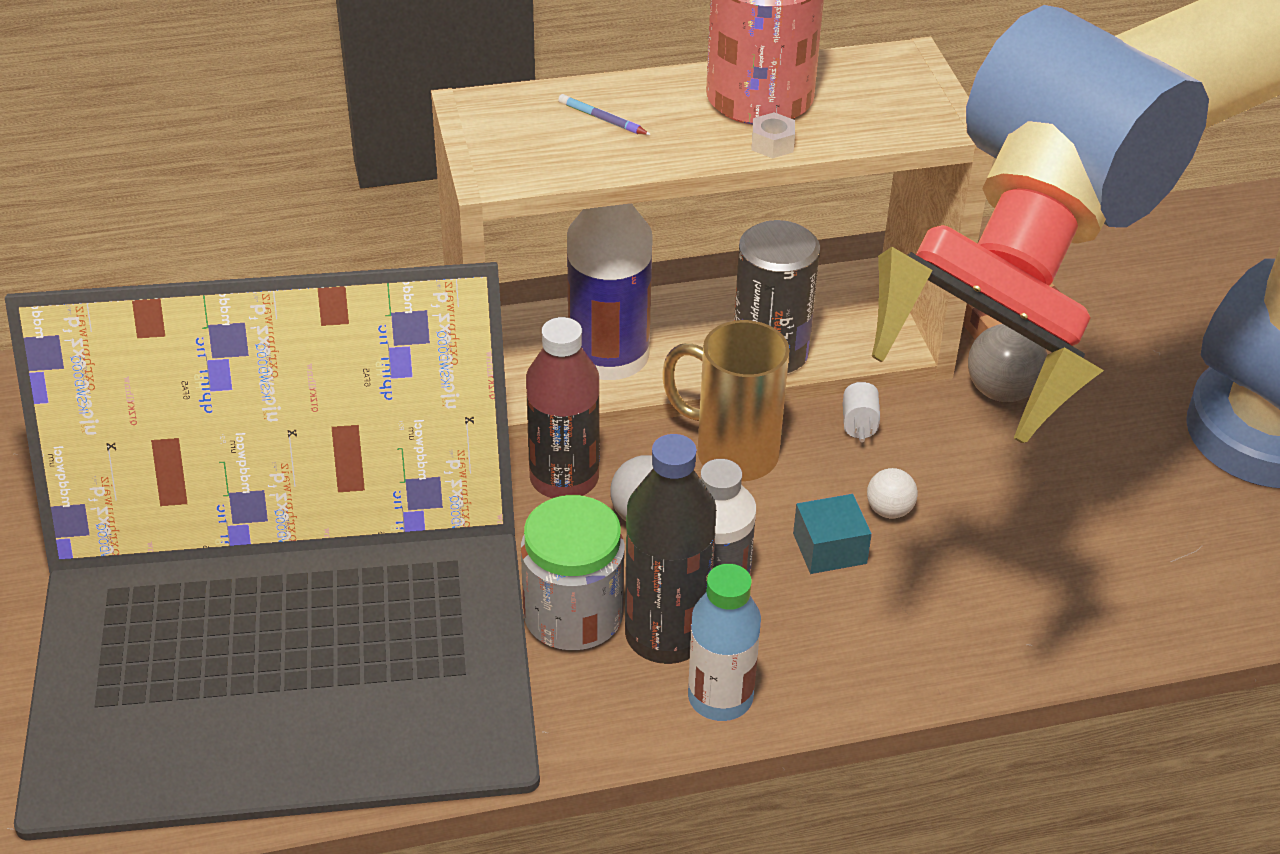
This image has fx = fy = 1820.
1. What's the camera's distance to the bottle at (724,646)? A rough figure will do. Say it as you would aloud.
One hundred twenty-five centimetres.
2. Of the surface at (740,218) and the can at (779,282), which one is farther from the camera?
The surface at (740,218).
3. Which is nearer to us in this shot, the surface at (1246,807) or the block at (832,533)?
The block at (832,533).
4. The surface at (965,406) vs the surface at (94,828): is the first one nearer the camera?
No.
